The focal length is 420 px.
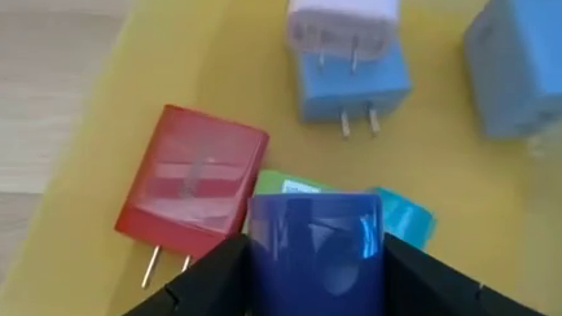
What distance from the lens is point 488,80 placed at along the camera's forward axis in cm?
19.1

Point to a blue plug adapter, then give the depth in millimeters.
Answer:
[315, 264], 84 millimeters

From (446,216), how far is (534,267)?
0.04 meters

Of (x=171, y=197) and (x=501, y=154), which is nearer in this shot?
(x=171, y=197)

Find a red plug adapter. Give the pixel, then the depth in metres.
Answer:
(193,189), 0.157 metres

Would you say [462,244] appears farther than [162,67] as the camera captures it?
No

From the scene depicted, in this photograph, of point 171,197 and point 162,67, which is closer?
point 171,197

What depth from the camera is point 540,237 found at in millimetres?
188

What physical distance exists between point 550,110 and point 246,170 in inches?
4.94

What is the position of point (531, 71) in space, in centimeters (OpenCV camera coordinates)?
(9.6, -3.3, 16.3)

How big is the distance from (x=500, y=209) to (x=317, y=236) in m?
0.14

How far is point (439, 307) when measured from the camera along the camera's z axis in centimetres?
6.9

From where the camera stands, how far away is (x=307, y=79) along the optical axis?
6.68 inches

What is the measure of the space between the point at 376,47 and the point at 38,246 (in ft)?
0.54

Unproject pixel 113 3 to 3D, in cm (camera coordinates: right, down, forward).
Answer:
(-8.6, -7.9, 21.7)

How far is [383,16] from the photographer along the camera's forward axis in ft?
0.51

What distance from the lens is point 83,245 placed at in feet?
0.58

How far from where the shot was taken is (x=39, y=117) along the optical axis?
19.5 cm

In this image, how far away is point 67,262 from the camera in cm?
17.5
